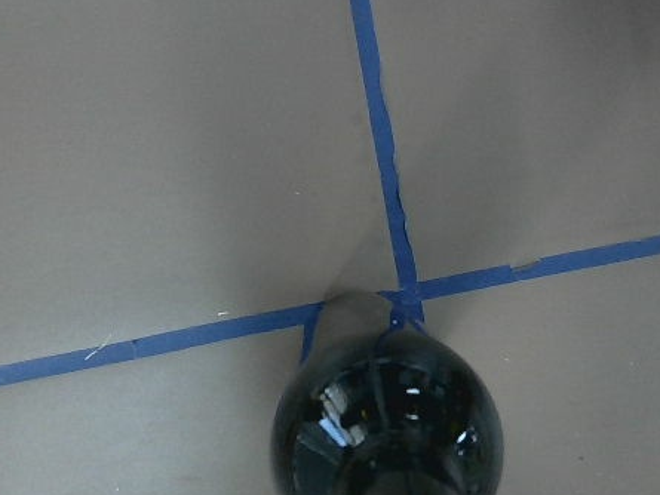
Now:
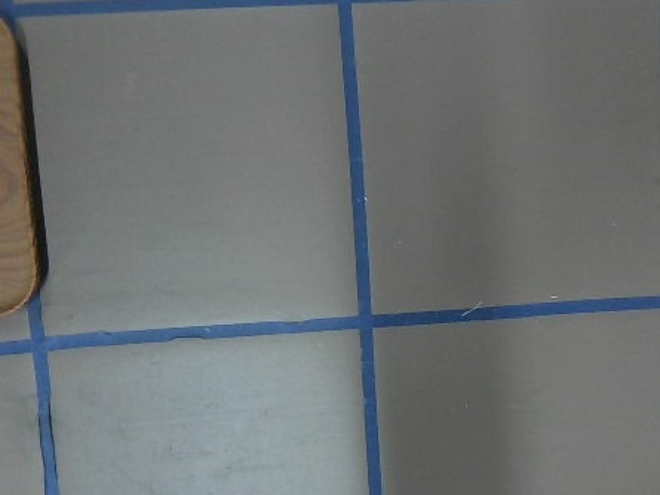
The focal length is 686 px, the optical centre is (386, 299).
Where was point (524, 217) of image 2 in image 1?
[154, 199]
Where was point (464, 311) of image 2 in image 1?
[89, 353]
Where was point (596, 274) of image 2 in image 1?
[283, 272]
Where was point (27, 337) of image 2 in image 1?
out of view
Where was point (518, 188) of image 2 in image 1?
[137, 157]
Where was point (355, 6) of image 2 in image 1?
out of view
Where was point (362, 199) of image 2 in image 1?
out of view
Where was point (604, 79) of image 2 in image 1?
out of view
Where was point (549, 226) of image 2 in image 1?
[196, 208]
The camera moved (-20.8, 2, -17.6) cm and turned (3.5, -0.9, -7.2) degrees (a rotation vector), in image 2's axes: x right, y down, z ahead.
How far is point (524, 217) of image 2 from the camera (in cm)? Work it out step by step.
Same point in image 1: (154, 199)
Lens distortion: small
Corrected for the turn = (154, 199) rotated by (-3.5, 0.9, 7.2) degrees = (179, 215)
Parallax in x = 179 - 524 = -345 px
Pixels from centre = 179 - 386 = -207 px
Depth = (focal length × move right - pixels from centre × move ahead) / parallax = (686 × (-20.8) - (-207) × (-17.6)) / (-345) = (-14268.8 - 3643.2) / (-345) = -17912 / (-345) = 51.9 cm
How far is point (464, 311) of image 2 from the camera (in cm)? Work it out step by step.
Same point in image 1: (89, 353)
Lens distortion: small
Corrected for the turn = (89, 353) rotated by (-3.5, 0.9, 7.2) degrees = (93, 358)
Parallax in x = 93 - 464 = -371 px
Pixels from centre = 93 - 386 = -293 px
Depth = (focal length × move right - pixels from centre × move ahead) / parallax = (686 × (-20.8) - (-293) × (-17.6)) / (-371) = (-14268.8 - 5156.8) / (-371) = -19425.6 / (-371) = 52.4 cm
